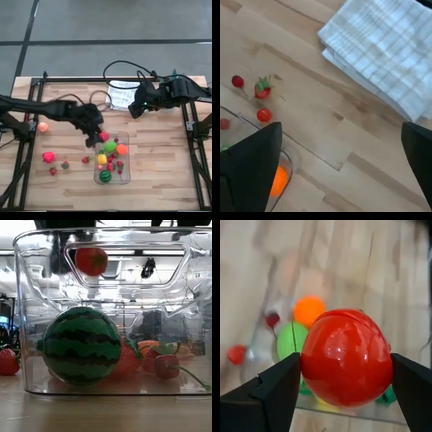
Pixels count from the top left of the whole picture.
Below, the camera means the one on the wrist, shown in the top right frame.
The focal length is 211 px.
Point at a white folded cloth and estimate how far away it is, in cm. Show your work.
Position in the image: (400, 44)
Edges: (365, 88), (425, 6)
Apparent size = sqrt((425 - 365)**2 + (88 - 6)**2) = 102 px
Actual size ~ 18.5 cm
Distance from the camera = focal length * actual size / apparent size = 211 * 18.5 / 102 = 38.3 cm
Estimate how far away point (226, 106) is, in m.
0.42
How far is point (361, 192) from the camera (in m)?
0.37
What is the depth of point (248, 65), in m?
0.43
